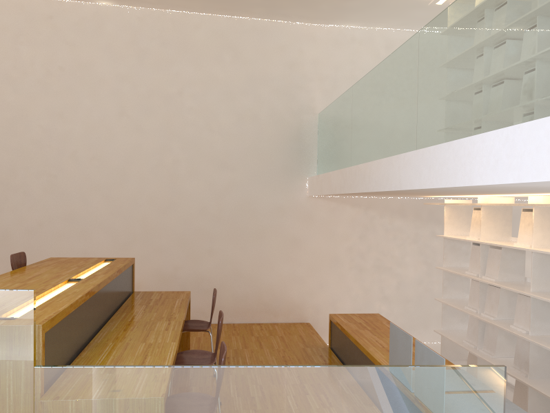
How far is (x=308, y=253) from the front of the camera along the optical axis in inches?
292

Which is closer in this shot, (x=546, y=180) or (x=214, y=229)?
(x=546, y=180)

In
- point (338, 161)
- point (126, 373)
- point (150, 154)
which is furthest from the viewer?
point (150, 154)

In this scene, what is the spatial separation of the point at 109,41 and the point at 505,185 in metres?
5.76

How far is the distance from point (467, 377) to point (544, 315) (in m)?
2.25

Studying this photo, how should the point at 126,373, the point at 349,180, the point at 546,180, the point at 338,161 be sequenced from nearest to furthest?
the point at 546,180 < the point at 126,373 < the point at 349,180 < the point at 338,161

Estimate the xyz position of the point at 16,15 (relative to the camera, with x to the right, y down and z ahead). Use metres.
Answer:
(-2.89, -2.14, 7.07)

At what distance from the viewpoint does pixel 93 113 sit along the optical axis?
23.5 ft

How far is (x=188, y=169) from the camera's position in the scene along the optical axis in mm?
7275

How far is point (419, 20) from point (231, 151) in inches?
105

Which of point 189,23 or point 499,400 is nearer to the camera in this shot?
point 499,400

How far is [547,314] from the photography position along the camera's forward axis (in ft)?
14.7

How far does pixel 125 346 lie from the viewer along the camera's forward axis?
11.8 feet

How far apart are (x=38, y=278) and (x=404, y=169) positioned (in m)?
2.56

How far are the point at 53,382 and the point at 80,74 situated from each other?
5.27 metres

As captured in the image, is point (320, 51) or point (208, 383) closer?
point (208, 383)

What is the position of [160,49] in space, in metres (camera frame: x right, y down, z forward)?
(-1.32, -1.82, 7.23)

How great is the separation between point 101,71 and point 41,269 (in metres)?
3.18

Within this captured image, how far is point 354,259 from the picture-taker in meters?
7.49

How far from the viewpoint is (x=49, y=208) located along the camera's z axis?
23.4ft

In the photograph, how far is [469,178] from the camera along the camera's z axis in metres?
2.71

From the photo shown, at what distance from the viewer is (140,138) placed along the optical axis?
722 centimetres

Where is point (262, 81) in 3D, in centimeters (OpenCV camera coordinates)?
(-15, -149, 735)
